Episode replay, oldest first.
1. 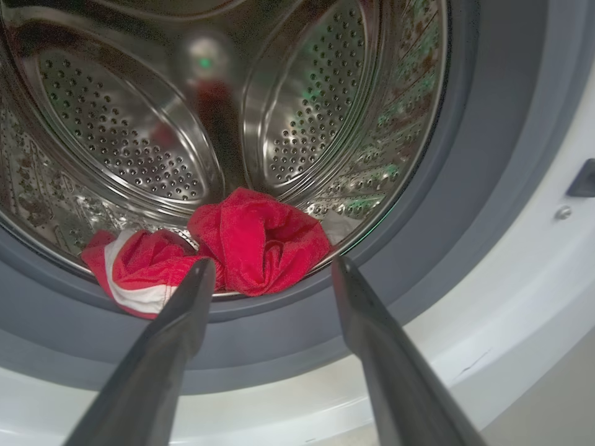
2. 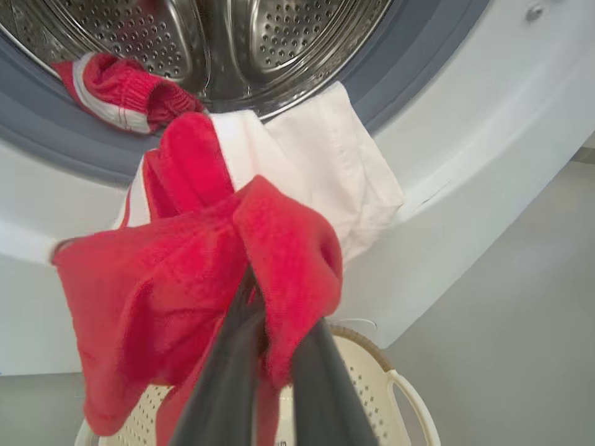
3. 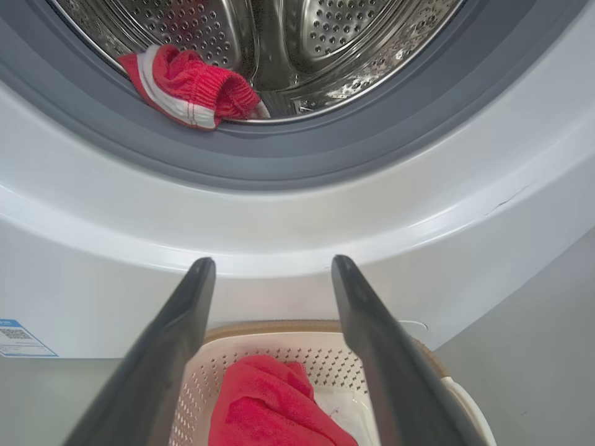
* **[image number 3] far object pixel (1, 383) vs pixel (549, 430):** Pixel (549, 430)
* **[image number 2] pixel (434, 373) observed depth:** 0.50 m
